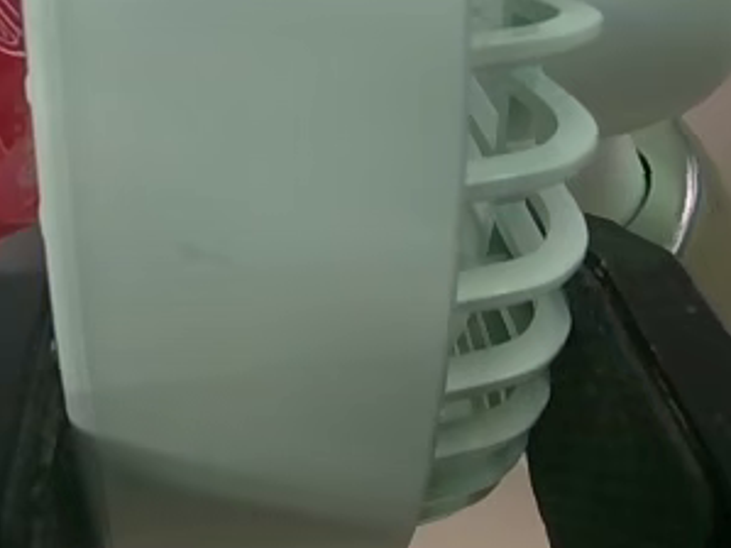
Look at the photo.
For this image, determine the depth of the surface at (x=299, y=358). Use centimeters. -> 6.3 cm
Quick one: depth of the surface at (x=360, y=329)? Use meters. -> 0.063 m
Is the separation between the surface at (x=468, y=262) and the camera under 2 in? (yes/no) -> no
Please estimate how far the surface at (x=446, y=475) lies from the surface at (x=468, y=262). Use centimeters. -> 1.7 cm
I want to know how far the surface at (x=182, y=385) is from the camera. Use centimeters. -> 6.2 cm
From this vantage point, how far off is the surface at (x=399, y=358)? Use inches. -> 2.5 in
